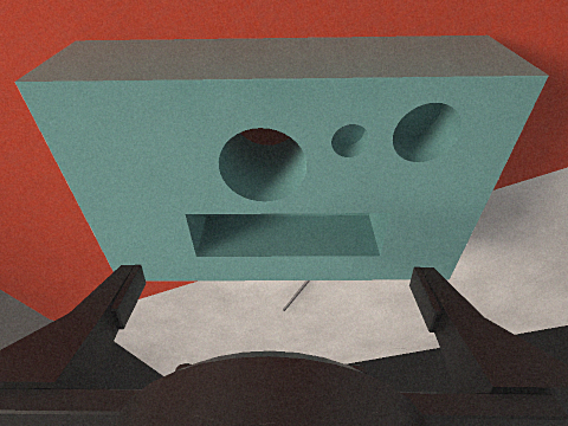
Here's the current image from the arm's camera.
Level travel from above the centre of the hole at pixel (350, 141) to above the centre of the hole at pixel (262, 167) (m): 0.04 m
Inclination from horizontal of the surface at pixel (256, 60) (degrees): 90 deg
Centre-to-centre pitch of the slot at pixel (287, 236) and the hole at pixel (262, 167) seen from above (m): 0.05 m
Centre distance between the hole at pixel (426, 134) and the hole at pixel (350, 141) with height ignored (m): 0.03 m
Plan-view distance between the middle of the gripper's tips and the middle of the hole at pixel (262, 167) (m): 0.01 m
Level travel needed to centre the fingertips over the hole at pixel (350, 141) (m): 0.04 m
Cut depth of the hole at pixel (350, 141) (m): 0.01 m
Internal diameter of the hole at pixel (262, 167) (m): 0.04 m
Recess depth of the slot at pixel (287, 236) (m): 0.04 m
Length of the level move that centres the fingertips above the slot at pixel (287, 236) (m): 0.04 m
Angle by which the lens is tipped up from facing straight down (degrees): 42 deg
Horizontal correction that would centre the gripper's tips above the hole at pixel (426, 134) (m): 0.07 m
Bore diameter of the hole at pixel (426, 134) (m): 0.03 m
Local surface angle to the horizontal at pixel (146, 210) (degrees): 0 deg
